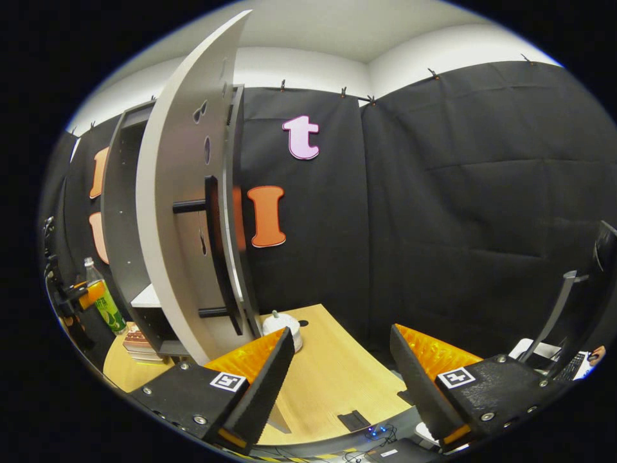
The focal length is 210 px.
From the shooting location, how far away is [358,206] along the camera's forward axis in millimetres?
1228

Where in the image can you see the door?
(184, 212)

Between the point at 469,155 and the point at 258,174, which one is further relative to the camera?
the point at 258,174

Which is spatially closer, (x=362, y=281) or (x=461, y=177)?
(x=461, y=177)

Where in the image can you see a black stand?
(574, 301)

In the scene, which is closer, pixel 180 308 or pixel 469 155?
pixel 180 308

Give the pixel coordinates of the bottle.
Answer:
(105, 301)

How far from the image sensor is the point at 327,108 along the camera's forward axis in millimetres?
1121

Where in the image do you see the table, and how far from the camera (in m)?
(325, 379), 0.480 m

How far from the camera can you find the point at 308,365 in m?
0.560

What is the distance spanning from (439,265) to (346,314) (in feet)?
2.419

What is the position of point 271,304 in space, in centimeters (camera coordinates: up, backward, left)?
(-46.8, -109.8, 22.2)

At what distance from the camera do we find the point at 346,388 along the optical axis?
0.428 metres

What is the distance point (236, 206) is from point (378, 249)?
0.909m

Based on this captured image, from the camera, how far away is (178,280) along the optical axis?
13.8cm

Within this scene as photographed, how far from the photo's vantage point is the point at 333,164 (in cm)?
115.9

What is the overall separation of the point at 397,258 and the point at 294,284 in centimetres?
60.5

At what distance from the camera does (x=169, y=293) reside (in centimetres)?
12.0

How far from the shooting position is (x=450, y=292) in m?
0.711

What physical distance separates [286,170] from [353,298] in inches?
38.73

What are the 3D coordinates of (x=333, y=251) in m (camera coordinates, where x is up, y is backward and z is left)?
(-0.135, -1.197, -0.145)
